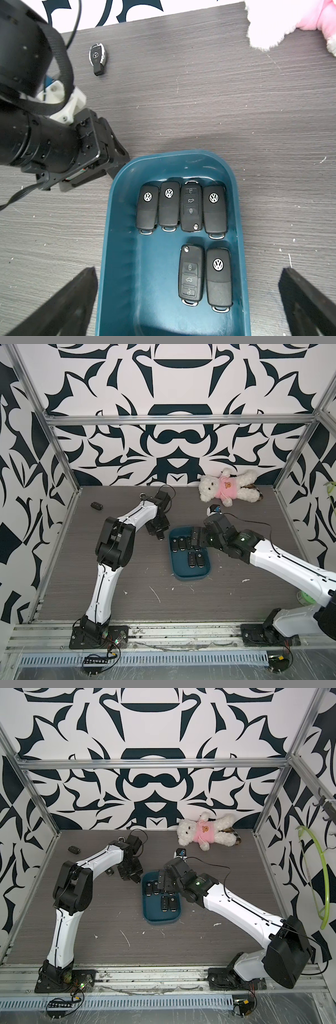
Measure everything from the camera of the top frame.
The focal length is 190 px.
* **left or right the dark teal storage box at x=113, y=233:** left
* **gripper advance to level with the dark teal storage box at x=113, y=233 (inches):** 4.8
